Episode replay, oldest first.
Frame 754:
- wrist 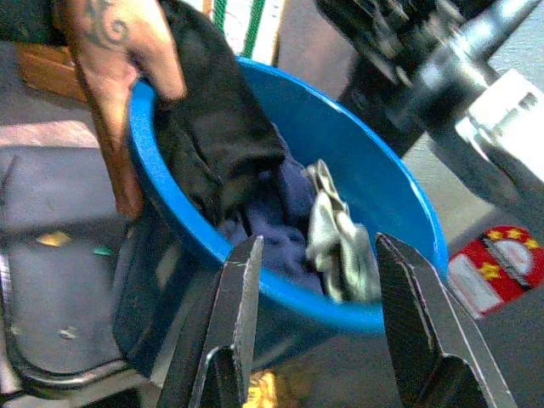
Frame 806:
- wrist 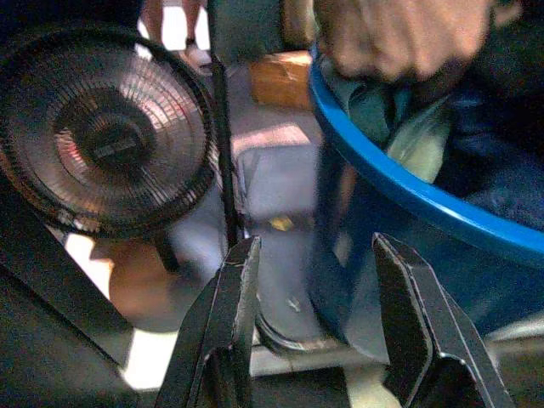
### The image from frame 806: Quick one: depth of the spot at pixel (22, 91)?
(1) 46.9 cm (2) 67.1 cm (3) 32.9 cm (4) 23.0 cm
(1)

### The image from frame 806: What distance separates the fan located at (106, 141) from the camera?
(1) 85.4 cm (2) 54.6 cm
(2)

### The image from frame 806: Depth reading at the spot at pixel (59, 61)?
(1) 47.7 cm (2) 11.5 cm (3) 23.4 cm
(1)

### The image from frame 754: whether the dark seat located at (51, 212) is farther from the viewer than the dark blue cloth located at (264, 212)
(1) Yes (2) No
(1)

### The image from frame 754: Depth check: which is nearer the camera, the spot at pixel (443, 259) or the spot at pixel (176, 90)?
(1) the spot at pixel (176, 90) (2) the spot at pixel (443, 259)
(1)

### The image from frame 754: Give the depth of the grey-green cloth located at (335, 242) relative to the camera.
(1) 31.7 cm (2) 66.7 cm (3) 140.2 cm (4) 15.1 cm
(1)

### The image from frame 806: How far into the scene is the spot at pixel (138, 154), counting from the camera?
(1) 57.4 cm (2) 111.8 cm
(1)

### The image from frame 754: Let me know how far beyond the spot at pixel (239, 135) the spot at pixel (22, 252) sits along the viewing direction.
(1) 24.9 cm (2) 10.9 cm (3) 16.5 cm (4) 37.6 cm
(2)

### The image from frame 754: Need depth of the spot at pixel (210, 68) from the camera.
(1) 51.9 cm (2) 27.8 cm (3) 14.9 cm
(2)

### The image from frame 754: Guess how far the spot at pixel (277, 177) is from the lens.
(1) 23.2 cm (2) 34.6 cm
(2)

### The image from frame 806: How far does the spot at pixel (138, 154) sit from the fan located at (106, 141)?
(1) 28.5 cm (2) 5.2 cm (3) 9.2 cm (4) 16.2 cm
(2)

